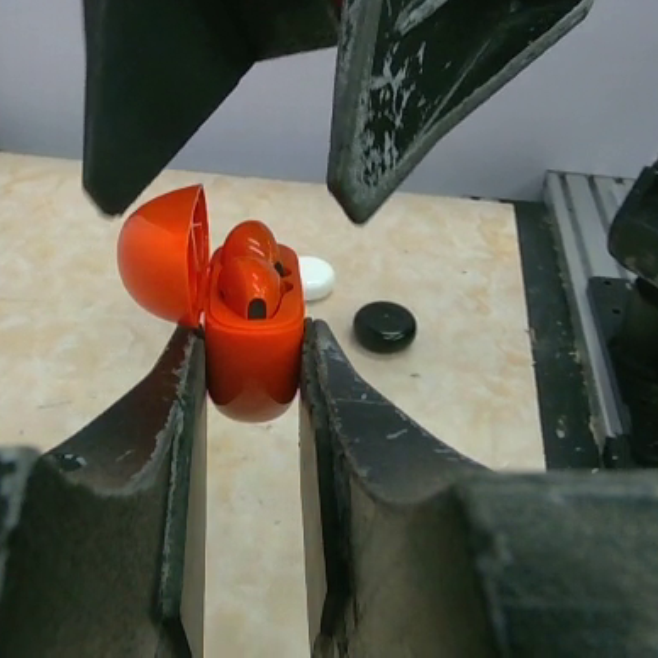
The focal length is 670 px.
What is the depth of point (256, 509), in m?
0.39
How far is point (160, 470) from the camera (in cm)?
8.1
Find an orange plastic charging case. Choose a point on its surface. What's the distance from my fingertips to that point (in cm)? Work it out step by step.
Where the fingertips would meet: pixel (258, 337), depth ≈ 14.9 cm
Orange plastic charging case: pixel (239, 294), depth ≈ 12.8 cm
Ahead = object depth − fingertip depth = 12.8 − 14.9 = -2.1 cm
Right of the fingertips ≈ -0.4 cm
Down from the fingertips ≈ -1.1 cm
Straight-line distance = √(ahead² + right² + down²) = √((-2.1)² + (-0.4)² + (-1.1)²) = 2.4 cm
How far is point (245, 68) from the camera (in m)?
0.22
